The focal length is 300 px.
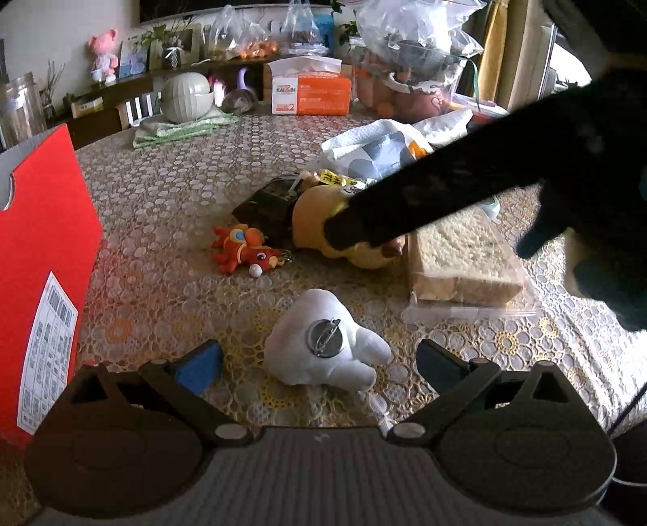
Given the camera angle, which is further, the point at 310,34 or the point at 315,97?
the point at 310,34

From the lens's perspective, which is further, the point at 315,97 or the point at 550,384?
the point at 315,97

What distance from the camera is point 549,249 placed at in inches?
9.72

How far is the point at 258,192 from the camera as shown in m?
0.227

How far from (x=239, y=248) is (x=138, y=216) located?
130 millimetres

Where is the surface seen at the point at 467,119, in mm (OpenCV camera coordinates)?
(251, -257, 432)

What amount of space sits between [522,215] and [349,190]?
0.236m

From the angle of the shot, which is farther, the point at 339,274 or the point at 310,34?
the point at 310,34

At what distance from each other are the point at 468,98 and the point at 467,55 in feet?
0.579

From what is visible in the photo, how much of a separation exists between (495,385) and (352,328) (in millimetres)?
79

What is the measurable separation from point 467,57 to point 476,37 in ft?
4.251

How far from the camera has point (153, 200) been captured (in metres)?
0.263

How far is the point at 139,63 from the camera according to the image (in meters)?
1.292

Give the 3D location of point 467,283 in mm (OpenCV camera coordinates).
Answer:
(91, 8, 174)

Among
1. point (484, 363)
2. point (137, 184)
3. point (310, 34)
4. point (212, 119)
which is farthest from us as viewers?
point (310, 34)

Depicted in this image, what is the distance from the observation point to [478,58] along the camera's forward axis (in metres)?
1.176

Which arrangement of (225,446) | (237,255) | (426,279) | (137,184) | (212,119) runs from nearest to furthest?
1. (225,446)
2. (426,279)
3. (237,255)
4. (137,184)
5. (212,119)

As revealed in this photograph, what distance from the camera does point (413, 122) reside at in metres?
0.472

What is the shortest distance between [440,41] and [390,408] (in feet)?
1.755

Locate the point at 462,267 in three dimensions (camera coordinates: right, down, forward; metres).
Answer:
(0.091, -0.002, 0.181)

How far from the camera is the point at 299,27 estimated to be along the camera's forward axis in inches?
51.05

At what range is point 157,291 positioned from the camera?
18.3 cm

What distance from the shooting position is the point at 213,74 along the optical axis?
138.3 cm
